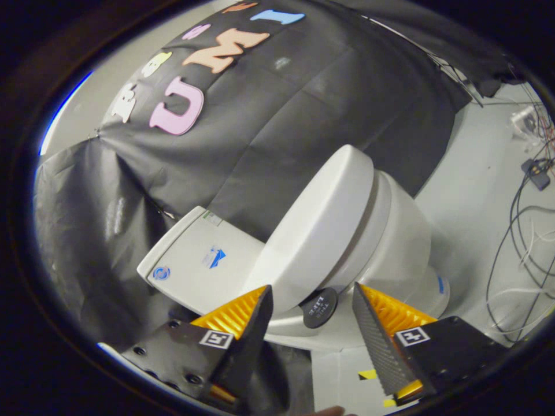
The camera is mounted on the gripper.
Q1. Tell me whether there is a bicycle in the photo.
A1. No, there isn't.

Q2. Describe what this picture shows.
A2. A gripper with two yellow-and-black fingers is in front of a white toilet, with black sheeting and colourful letters behind it and cables on the floor to the right.

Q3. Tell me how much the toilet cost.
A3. I can't tell its price from a photo.

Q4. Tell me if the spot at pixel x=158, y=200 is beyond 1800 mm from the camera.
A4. No.

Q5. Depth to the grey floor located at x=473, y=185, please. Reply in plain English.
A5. I'd estimate 328 mm.

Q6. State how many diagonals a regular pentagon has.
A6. A regular pentagon has five diagonals.

